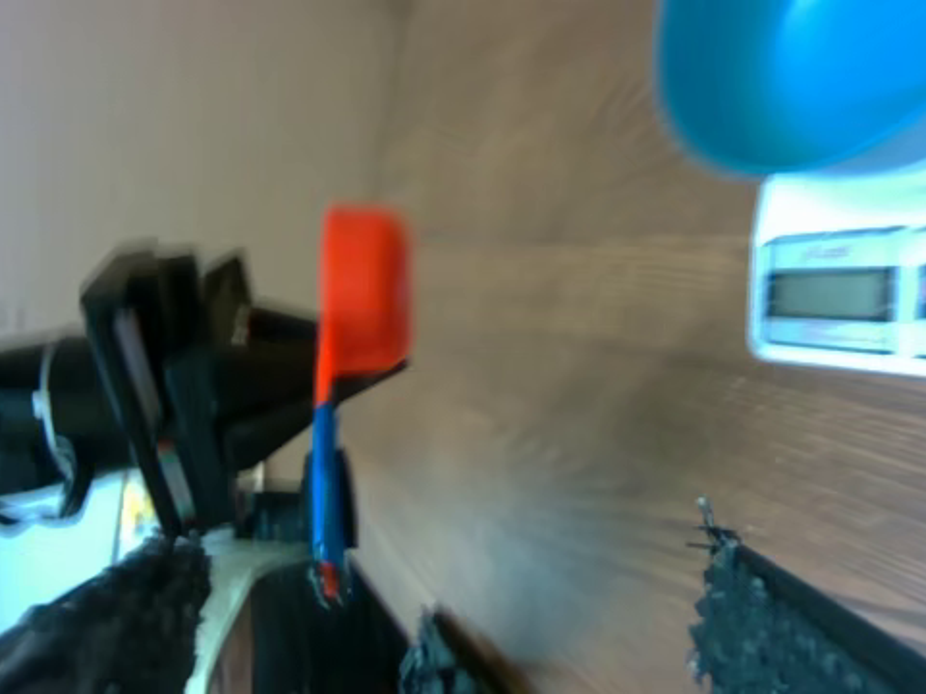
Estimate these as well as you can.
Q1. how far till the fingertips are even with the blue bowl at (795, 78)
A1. For the fingertips to be even with the blue bowl at (795, 78), the arm must advance 25.0 cm.

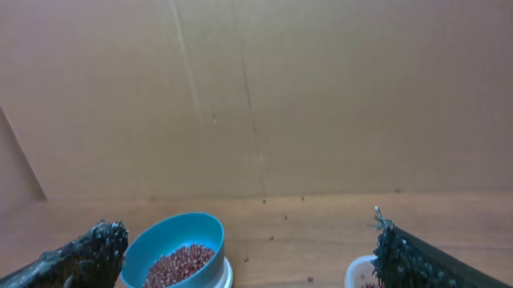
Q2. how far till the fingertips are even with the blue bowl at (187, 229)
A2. For the fingertips to be even with the blue bowl at (187, 229), the arm must advance 31.2 cm.

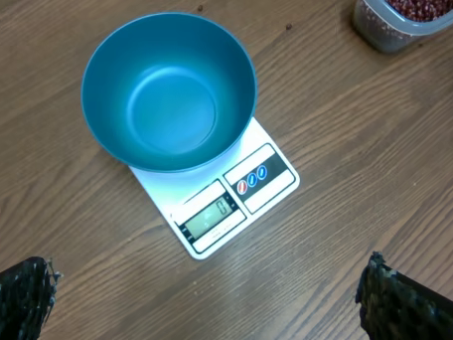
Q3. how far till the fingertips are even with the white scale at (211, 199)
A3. For the fingertips to be even with the white scale at (211, 199), the arm must advance 23.5 cm.

